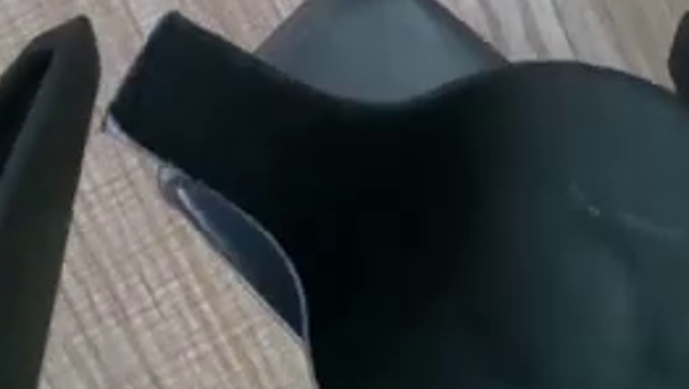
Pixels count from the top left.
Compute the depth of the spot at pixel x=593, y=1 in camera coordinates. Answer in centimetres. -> That's 17.6 centimetres.
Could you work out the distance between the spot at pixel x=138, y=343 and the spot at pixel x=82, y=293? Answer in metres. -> About 0.015 metres apart.
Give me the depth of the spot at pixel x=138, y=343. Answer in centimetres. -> It's 18.1 centimetres away.
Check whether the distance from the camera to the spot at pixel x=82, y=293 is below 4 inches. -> no
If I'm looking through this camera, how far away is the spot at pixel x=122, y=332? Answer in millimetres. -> Depth: 180 millimetres.
